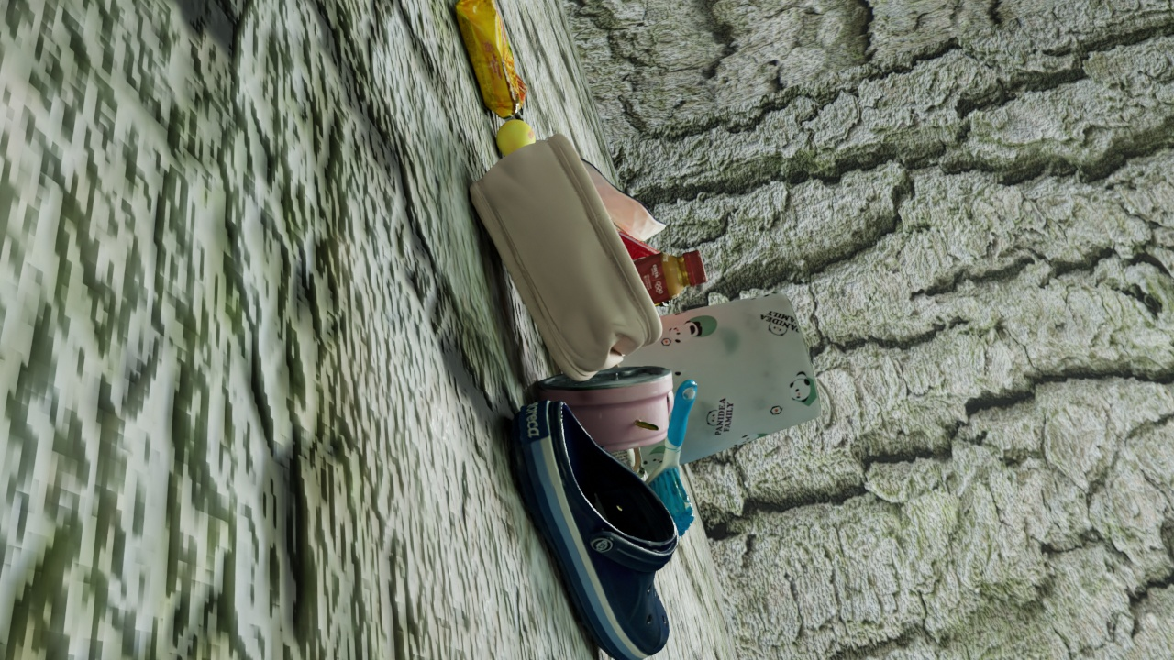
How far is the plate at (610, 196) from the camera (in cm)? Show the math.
Endpoints: (547, 138), (655, 235)
True size ≈ 20.2 cm
Apparent size = √((655 − 547)² + (235 − 138)²) = 145 px
Focal length ≈ 840 px
Distance from the camera = focal length × true size / apparent size = 840 × 20.2 / 145 = 117.0 cm
